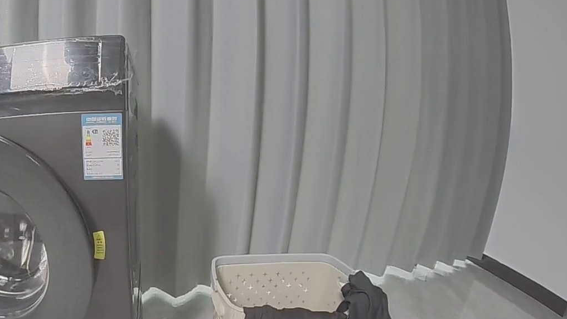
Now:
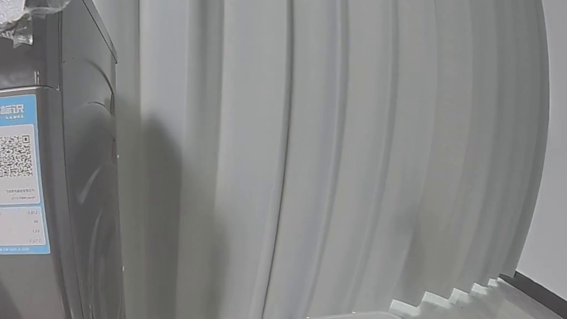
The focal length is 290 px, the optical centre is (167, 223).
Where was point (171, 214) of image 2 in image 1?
[173, 190]
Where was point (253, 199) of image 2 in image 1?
[233, 181]
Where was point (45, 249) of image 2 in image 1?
[121, 180]
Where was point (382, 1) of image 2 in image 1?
[337, 28]
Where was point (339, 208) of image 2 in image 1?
[304, 189]
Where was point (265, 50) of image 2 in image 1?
[241, 72]
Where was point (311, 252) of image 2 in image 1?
[280, 222]
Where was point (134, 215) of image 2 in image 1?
[146, 192]
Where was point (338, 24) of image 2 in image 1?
[297, 50]
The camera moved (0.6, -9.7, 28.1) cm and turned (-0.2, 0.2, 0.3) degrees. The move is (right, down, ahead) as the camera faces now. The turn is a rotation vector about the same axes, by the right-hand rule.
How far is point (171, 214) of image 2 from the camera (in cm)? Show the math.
In image 1: (173, 190)
Lens distortion: small
Corrected for the turn = (173, 190) rotated by (0.2, -0.2, -0.3) degrees = (172, 189)
Disparity in y = 189 - 214 = -25 px
Pixels from centre = 189 - 223 = -34 px
Depth = (focal length * move down - pixels from centre * move ahead) / disparity = (290 * (-9.7) - (-34) * 28.1) / (-25) = (-2813 - (-955.4)) / (-25) = -1857.6 / (-25) = 74.3 cm
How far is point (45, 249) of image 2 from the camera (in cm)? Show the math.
In image 1: (121, 180)
Lens distortion: too large to triangulate
Depth by eye ~ 19.6 cm
